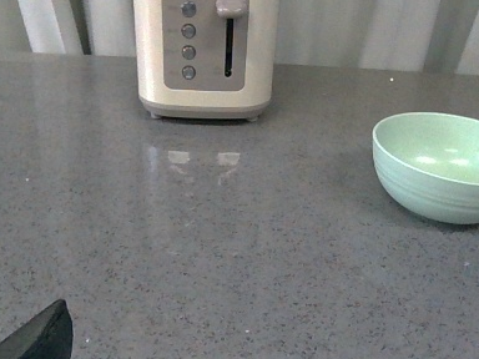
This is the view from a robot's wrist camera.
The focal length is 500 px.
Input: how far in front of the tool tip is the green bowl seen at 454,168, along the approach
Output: about 0.347 metres
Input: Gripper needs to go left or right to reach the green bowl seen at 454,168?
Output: right
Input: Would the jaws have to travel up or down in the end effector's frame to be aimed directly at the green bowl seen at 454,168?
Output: down
